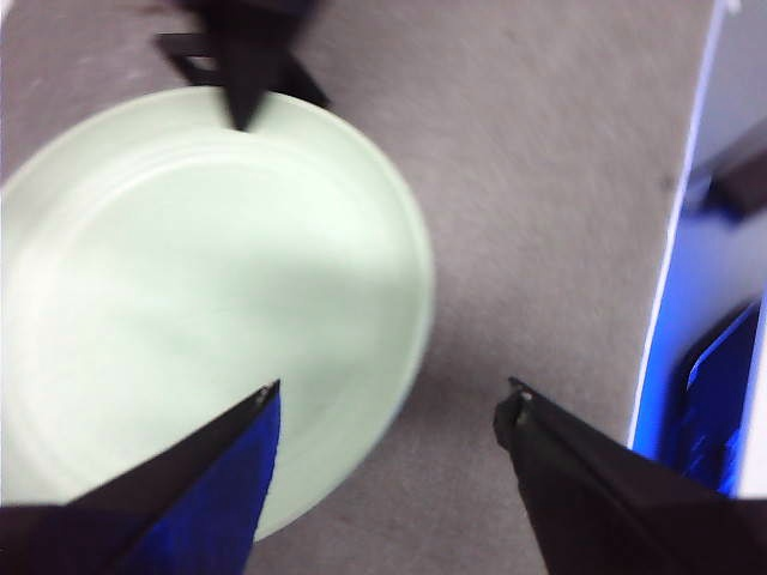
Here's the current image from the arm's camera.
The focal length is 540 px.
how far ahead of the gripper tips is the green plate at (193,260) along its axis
approx. 13.0 cm

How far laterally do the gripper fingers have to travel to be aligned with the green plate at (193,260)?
left 9.3 cm

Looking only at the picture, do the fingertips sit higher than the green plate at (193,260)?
no

